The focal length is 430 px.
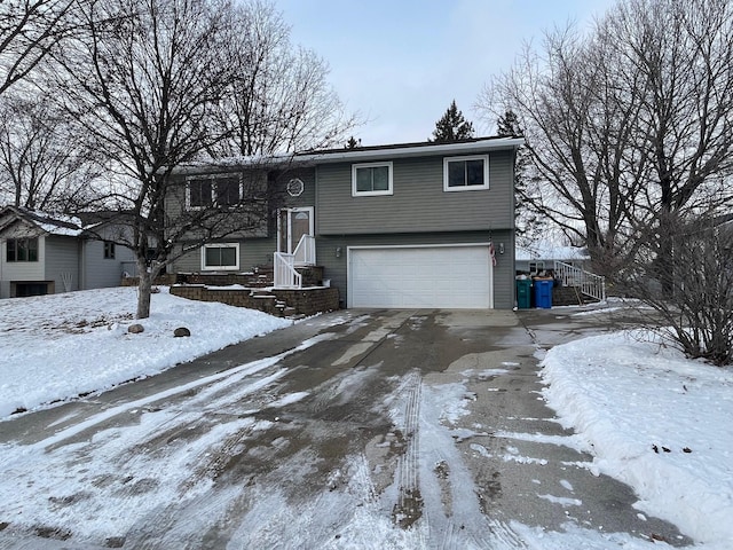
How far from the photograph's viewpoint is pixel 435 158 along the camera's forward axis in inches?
555

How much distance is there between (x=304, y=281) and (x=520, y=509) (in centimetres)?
1117

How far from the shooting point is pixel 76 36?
708cm

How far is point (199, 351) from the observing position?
763 centimetres

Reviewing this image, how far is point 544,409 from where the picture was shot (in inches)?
174

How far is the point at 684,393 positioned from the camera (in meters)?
4.29

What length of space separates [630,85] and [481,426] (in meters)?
16.8

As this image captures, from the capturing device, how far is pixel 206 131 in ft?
28.4

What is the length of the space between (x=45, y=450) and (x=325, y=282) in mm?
11313

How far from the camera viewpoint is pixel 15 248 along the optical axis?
21703mm

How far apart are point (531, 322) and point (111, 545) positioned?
32.8 ft

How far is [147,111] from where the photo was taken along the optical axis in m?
8.62

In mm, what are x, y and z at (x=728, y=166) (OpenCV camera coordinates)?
(11999, -3583, 14109)

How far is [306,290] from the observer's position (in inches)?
478

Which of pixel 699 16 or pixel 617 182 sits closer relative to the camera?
pixel 699 16

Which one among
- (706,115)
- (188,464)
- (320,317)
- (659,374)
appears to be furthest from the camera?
(706,115)

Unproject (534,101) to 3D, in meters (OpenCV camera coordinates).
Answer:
(7.61, -7.87, 19.34)

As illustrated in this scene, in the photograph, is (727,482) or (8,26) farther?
(8,26)

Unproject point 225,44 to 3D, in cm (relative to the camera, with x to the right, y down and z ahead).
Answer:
(-314, -512, 945)

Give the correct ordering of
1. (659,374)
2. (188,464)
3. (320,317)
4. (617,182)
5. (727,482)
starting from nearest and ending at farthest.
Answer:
(727,482) < (188,464) < (659,374) < (320,317) < (617,182)

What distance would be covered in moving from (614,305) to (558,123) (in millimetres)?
9660

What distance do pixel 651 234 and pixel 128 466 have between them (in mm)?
6225

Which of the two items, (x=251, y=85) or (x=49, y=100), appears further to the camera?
(x=251, y=85)
